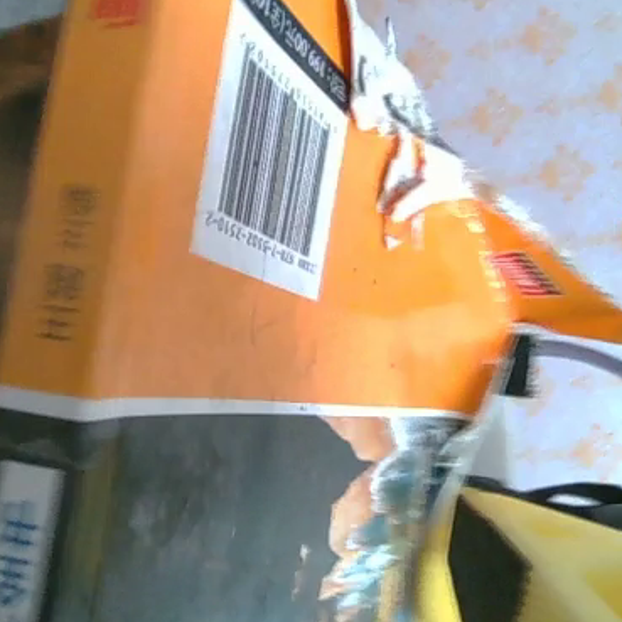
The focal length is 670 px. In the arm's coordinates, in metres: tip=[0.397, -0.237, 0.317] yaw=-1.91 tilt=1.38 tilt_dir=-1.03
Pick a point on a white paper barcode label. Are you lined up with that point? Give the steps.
White paper barcode label: pixel (272, 128)
Going straight down, the gripper lands: left of the picture
Error right in the picture ≈ -0.032 m, after correcting for the viewing angle (in raw pixels, the point is right of the landing spot)
Error up in the picture ≈ 0.043 m
Picture right, in the arm's axes = (cos(yaw), sin(yaw)) = (cos(-1.91), sin(-1.91)) = (-0.333, -0.943)
Picture up, in the arm's axes = (-sin(yaw), cos(yaw)) = (0.943, -0.333)
Move = error right × picture right + error up × picture up = -0.032 × (-0.333, -0.943) + 0.043 × (0.943, -0.333) = (0.051, 0.016) m
Target = tip + move = (0.397, -0.237) + (0.051, 0.016) = (0.448, -0.221) m
Distance to move = √(0.051² + 0.016²) = 0.053 m
Lined up (within 0.02 m)? 0.053 ≥ 0.02, so no
